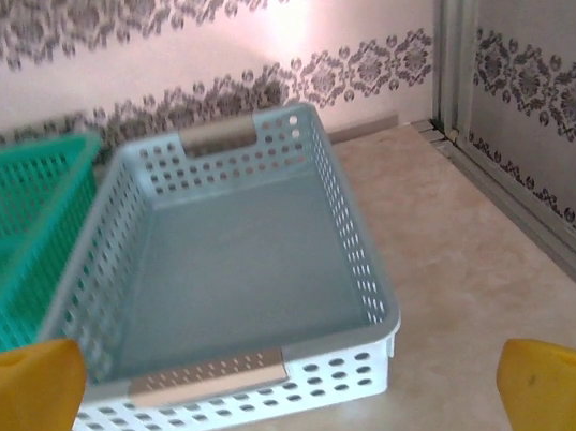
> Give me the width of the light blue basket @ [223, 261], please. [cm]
I'd put it at 20.7 cm.
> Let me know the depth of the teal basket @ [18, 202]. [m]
It's 0.456 m away.
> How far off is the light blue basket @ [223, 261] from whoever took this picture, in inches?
Roughly 15.4 in from the viewpoint.
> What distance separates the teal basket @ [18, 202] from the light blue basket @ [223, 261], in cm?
They're about 24.9 cm apart.
